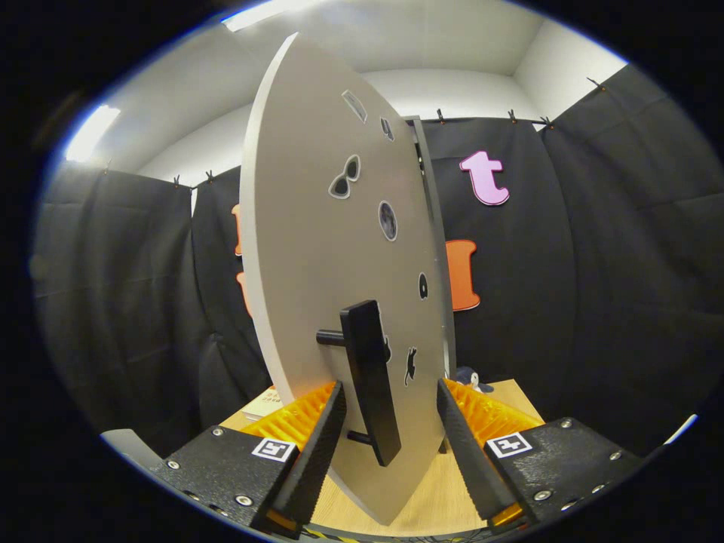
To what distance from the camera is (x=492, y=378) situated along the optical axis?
0.967 meters

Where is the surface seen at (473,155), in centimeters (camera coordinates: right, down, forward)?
(50.3, -63.1, 94.9)

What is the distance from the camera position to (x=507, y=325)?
942 mm

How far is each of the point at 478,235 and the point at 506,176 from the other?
37.1 cm

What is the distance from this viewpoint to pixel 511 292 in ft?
3.067

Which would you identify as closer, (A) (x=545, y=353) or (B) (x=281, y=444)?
(B) (x=281, y=444)

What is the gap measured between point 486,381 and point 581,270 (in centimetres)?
76.6

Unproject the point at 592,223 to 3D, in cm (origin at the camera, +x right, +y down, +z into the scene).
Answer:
(100.6, -26.6, 71.4)

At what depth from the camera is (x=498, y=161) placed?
0.920 metres

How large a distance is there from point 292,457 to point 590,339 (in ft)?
4.232

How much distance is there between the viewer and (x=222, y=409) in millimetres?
944

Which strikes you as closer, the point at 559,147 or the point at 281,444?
the point at 281,444

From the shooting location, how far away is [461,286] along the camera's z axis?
99.7 centimetres

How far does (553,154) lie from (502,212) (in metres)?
0.513

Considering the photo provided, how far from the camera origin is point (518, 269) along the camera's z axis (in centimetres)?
92.4

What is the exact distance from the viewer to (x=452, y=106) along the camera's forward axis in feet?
3.168

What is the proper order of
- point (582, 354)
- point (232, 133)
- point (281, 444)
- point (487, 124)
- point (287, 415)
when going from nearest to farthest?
point (281, 444) < point (287, 415) < point (582, 354) < point (487, 124) < point (232, 133)
